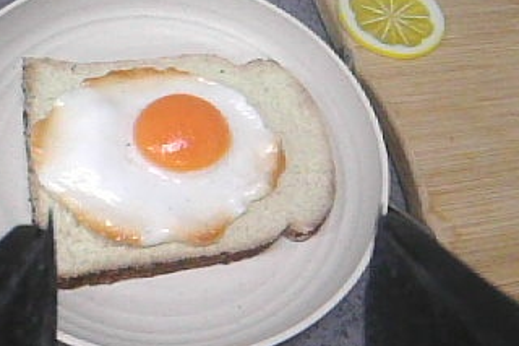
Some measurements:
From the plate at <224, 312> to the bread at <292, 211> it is 5.1 centimeters.
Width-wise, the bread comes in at 13.3 centimeters.
